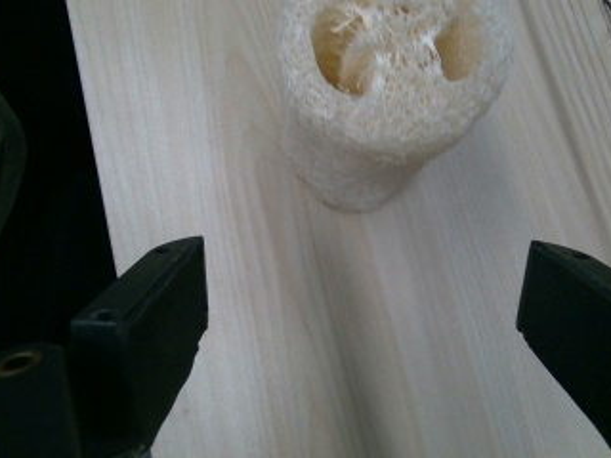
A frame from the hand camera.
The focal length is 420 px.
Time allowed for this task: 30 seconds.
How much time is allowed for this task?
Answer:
30 seconds
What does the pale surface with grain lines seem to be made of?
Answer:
Light-coloured wood
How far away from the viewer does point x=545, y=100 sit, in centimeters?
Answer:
18.3
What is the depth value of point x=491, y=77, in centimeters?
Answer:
10.4
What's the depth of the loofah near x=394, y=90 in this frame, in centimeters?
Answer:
10.4
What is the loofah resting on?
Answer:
The loofah is on a pale tabletop.
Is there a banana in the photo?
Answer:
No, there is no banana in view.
